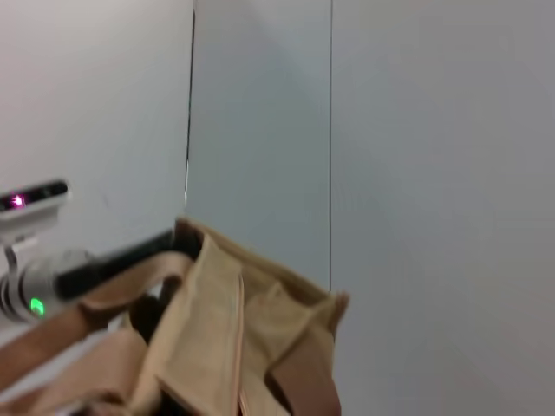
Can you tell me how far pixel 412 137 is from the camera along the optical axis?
69.9cm

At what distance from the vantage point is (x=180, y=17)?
3.845 ft

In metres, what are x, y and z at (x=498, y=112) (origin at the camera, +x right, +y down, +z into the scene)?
(0.249, -0.113, 0.614)

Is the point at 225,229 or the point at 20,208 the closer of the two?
the point at 20,208

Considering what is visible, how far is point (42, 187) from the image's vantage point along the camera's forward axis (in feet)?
1.59

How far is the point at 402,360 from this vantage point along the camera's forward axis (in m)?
0.69

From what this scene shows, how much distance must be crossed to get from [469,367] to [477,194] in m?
0.21

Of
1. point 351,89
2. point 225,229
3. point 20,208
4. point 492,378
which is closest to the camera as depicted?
point 20,208

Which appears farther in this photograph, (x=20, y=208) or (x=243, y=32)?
(x=243, y=32)

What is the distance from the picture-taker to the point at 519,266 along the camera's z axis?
59.5 centimetres

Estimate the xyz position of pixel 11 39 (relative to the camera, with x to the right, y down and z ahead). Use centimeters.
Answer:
(-46.5, -29.1, 90.7)

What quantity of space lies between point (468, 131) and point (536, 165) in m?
0.09

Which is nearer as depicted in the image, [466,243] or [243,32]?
[466,243]

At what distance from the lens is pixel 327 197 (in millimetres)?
851

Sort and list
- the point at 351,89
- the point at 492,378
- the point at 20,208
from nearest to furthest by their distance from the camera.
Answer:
the point at 20,208, the point at 492,378, the point at 351,89

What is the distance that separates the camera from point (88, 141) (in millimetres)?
989

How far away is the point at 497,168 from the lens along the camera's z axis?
0.61 metres

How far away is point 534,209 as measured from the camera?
58.5 centimetres

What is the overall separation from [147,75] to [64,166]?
27.1 cm

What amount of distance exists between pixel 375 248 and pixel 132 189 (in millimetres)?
537

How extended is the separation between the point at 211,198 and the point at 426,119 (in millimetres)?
519

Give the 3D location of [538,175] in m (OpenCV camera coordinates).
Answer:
(0.281, -0.037, 0.583)

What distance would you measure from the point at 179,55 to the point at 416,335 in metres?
0.80
